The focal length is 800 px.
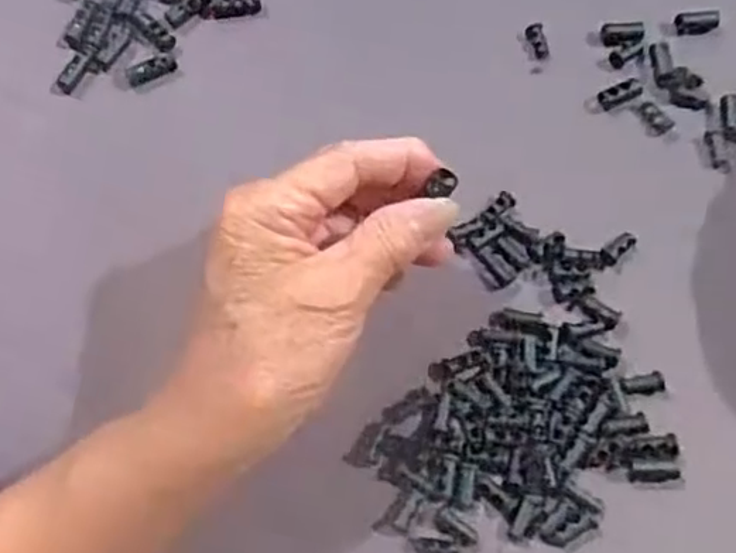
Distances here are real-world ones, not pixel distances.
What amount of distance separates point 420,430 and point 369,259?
8.0cm

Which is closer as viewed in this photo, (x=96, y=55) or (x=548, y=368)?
(x=548, y=368)

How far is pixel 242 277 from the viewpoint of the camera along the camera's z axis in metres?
0.26

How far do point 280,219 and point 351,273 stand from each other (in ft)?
0.10

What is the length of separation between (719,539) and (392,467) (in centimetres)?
12.3

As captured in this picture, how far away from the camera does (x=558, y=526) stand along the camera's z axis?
1.022 ft

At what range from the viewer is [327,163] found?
11.08 inches

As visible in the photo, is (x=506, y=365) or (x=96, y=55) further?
(x=96, y=55)

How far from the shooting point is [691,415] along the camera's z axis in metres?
0.34

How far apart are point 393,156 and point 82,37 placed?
184mm

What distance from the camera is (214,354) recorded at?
0.847ft

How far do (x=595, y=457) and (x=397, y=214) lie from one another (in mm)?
122

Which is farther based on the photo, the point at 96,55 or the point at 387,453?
the point at 96,55

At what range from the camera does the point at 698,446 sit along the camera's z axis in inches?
13.27

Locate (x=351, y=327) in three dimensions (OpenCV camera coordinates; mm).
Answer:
(-6, 17, 274)

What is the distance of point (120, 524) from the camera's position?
255 millimetres

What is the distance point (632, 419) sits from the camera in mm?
329

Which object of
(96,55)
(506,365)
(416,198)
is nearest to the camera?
(416,198)

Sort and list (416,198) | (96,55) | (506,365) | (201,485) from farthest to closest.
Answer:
(96,55) > (506,365) > (416,198) > (201,485)

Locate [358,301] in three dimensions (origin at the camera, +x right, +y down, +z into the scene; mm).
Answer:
(-4, 8, 276)

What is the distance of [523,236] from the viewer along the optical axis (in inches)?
13.94

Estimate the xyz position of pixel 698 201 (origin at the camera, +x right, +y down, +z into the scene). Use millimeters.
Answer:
(145, -34, 375)
